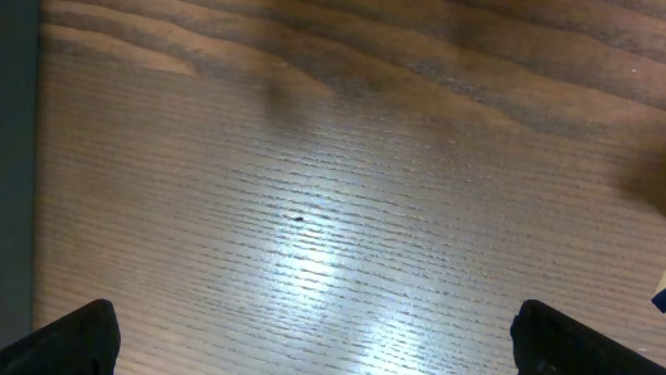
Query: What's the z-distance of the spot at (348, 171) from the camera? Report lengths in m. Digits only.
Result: 0.175
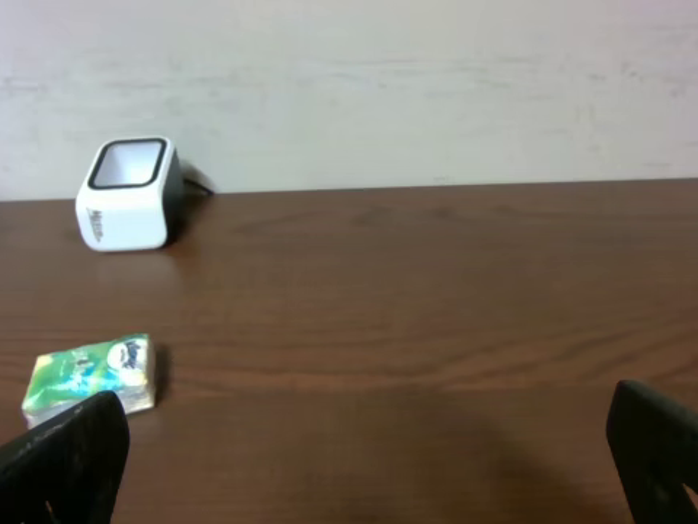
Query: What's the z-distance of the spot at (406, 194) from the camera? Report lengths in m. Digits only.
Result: 0.584
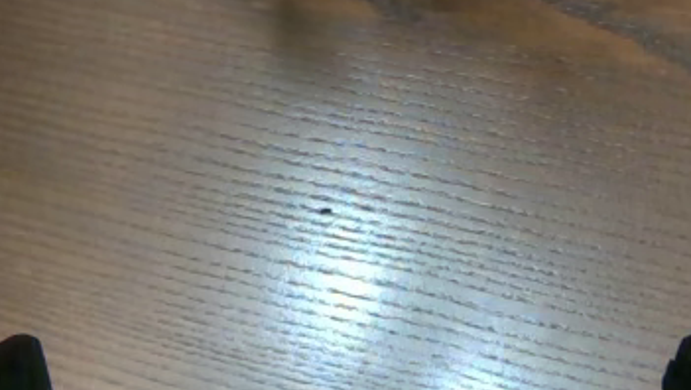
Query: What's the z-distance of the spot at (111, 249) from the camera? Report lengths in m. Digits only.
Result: 0.198
